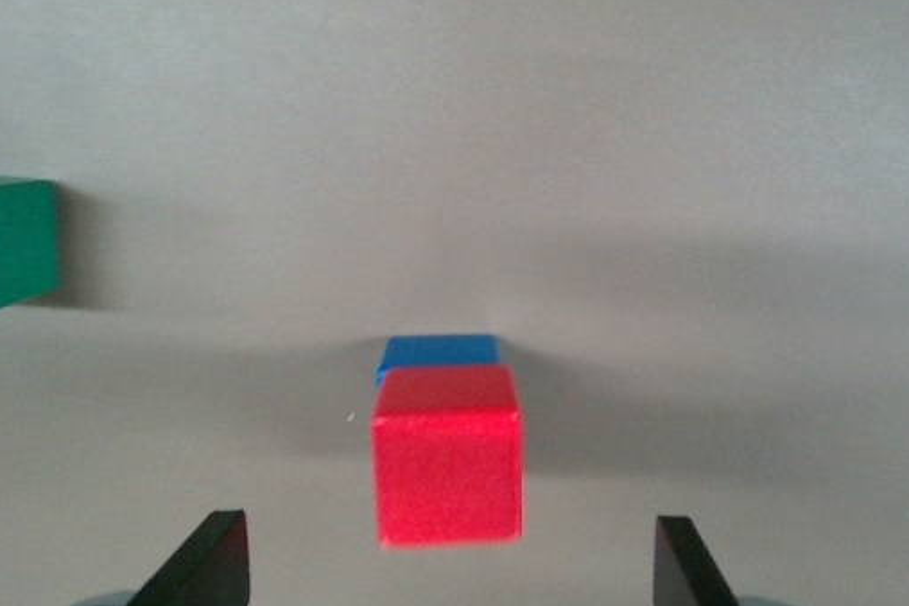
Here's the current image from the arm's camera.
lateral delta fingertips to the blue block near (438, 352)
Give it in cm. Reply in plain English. 1.6cm to the left to line up with the blue block near (438, 352).
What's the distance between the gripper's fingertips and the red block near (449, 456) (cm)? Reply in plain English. About 7.1cm from the red block near (449, 456).
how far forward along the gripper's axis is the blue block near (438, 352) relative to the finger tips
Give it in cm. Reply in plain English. That'd be 13.6cm.
